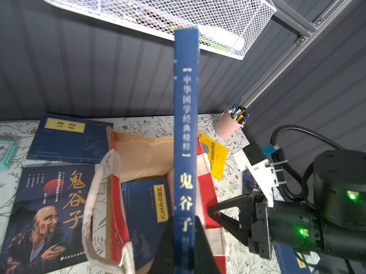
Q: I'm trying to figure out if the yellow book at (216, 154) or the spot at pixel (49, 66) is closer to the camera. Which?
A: The spot at pixel (49, 66)
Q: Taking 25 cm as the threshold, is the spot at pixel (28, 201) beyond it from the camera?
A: Yes
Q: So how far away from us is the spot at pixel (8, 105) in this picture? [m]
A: 0.392 m
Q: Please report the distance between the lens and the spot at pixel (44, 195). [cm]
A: 34.6 cm
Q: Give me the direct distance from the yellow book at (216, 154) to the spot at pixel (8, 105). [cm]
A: 65.5 cm
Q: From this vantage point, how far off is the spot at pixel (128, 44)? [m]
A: 0.382 m
